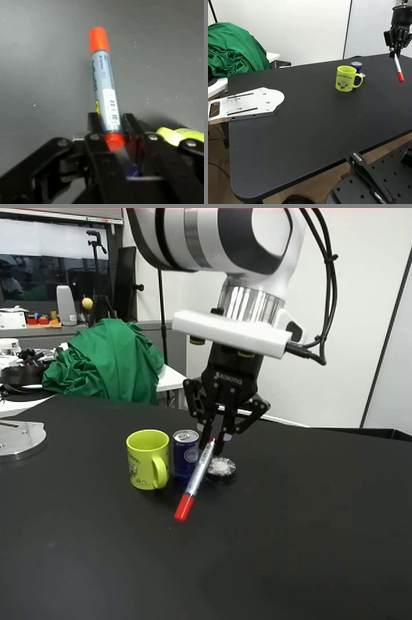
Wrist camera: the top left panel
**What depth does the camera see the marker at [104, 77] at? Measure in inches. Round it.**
7 inches

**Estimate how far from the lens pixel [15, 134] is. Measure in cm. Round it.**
31 centimeters

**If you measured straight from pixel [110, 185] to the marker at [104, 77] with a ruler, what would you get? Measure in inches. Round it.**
4 inches

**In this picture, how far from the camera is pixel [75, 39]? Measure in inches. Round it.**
13 inches

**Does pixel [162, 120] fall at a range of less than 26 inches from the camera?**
yes

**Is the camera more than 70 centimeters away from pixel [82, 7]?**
no

